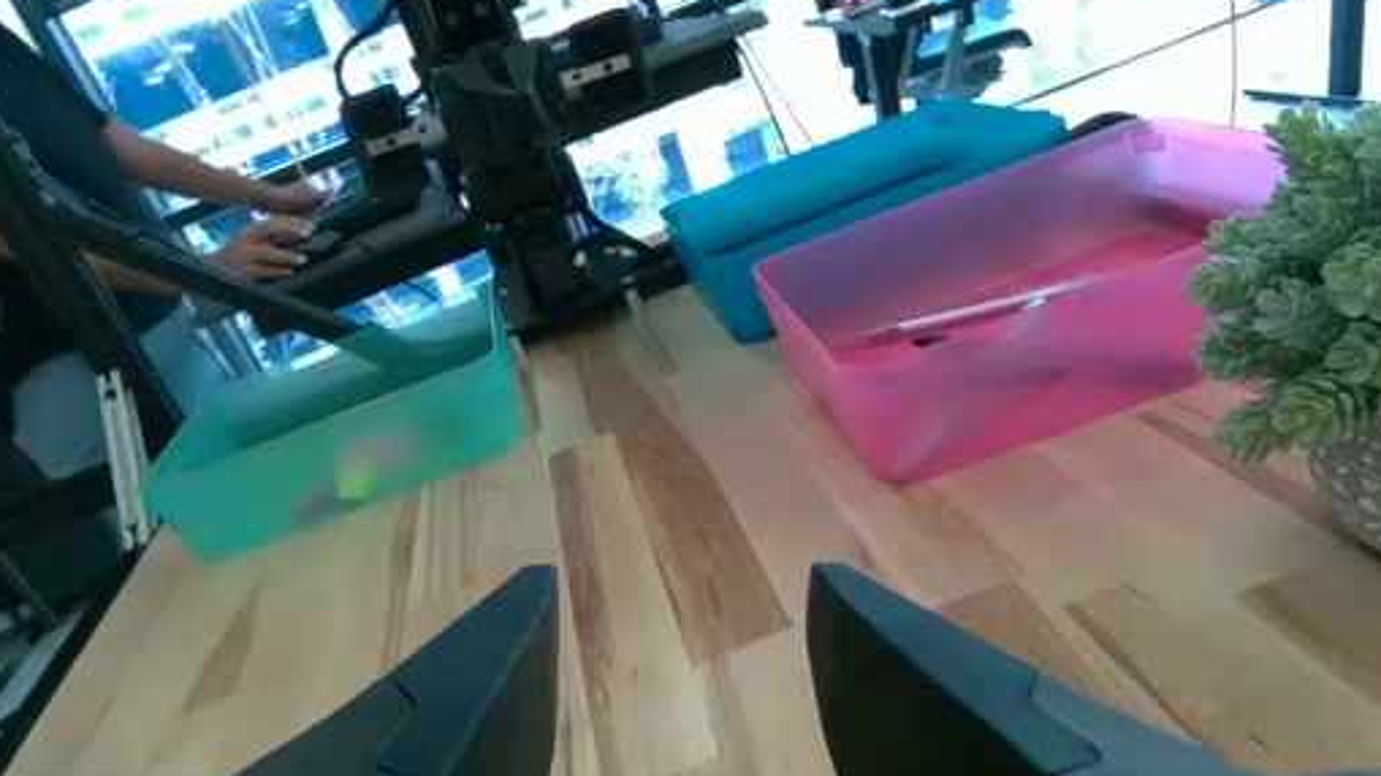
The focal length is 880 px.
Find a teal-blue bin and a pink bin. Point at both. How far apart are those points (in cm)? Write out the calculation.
Teal-blue bin: pixel (318, 438), depth: about 55.8 cm
Pink bin: pixel (1086, 218), depth: about 53.6 cm
Difference across the image: about 49.5 cm
Depth difference = 55.8 - 53.6 = 2.2 cm
Straight-line distance = sqrt(difference across the image^2 + depth difference^2) = sqrt(49.5^2 + 2.2^2) = 49.5 cm
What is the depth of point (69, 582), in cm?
273.8
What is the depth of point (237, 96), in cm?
279.1
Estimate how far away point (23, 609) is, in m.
2.758
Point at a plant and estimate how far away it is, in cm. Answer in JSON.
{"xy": [1328, 286], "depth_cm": 23.3}
